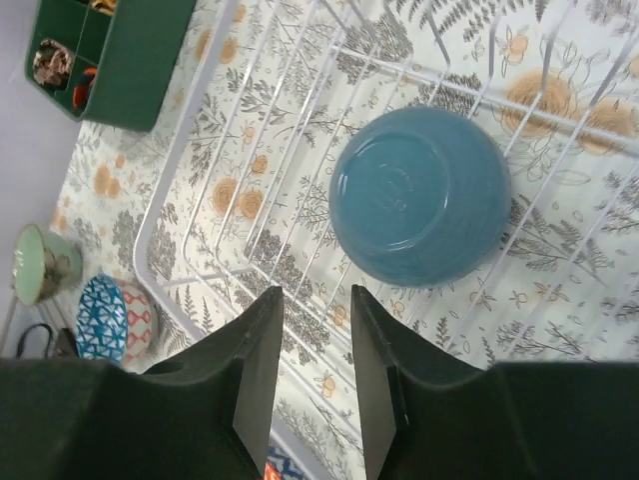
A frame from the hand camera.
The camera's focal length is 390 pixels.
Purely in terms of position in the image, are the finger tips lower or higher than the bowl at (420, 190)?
Lower.
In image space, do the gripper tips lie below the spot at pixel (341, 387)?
No.
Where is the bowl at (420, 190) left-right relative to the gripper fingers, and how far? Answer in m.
Right 0.056 metres.
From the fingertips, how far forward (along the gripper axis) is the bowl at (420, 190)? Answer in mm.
80 millimetres.
